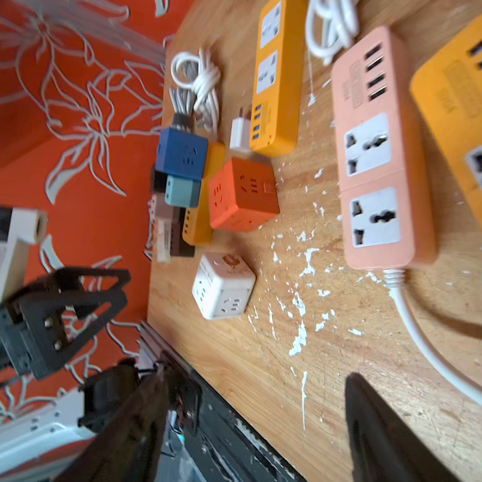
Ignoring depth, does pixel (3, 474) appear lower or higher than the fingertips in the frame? lower
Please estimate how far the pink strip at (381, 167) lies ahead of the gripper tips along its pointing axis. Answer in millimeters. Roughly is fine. 118
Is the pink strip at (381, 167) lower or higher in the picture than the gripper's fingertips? higher
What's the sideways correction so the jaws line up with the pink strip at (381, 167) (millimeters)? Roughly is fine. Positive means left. -84
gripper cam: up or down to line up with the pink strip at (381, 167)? up
